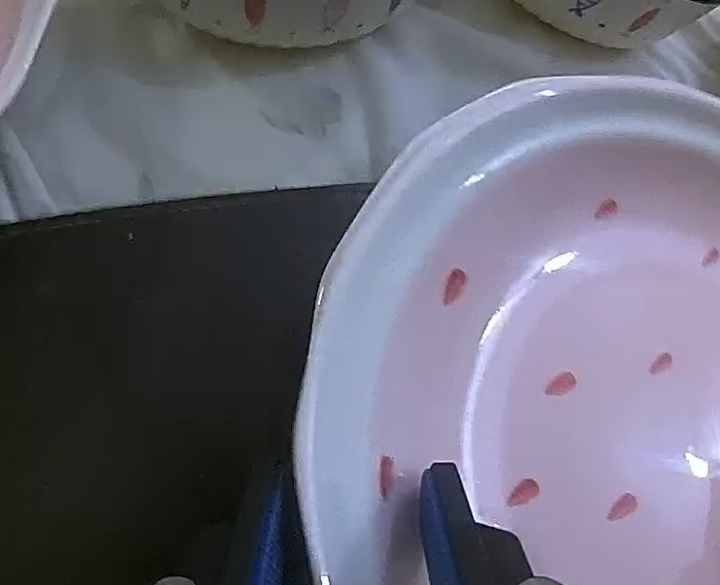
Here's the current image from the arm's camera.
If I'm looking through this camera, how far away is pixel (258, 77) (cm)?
The camera is 17.5 centimetres from pixel (258, 77).
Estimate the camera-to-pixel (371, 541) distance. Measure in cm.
That's 10.9 centimetres.
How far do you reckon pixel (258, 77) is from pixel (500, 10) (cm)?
Roughly 9.5 centimetres.
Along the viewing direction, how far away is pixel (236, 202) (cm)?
Depth: 16.0 centimetres.
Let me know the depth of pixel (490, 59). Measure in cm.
19.3 centimetres, roughly.
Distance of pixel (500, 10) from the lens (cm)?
Estimated at 20.0 centimetres.
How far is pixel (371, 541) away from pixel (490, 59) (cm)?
Just about 16.0 centimetres.
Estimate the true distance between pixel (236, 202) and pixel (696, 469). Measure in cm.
I'd say 14.8 centimetres.
